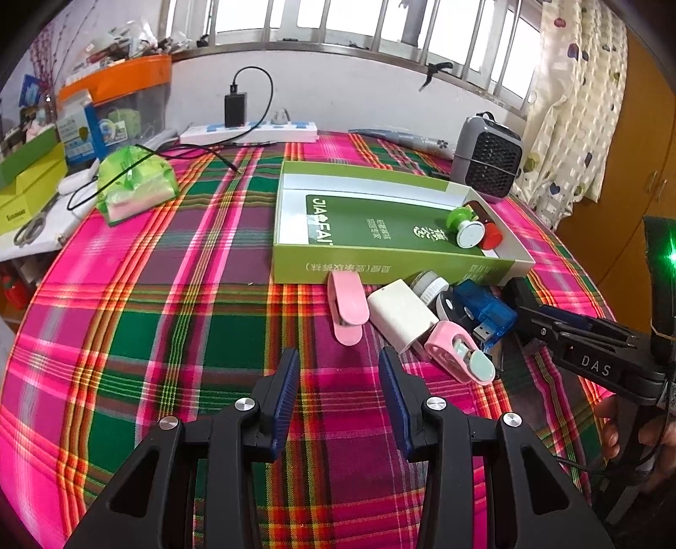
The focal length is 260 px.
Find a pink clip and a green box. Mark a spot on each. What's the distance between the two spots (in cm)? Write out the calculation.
Pink clip: pixel (348, 305), depth: about 14.7 cm
Green box: pixel (372, 221), depth: about 24.8 cm
Gap in the image plane: about 7.9 cm
Depth gap = 24.8 - 14.7 = 10.1 cm
Total distance = sqrt(gap in the image plane^2 + depth gap^2) = sqrt(7.9^2 + 10.1^2) = 12.8 cm
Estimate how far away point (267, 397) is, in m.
0.08
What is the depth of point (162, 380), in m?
0.12
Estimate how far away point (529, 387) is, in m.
0.15
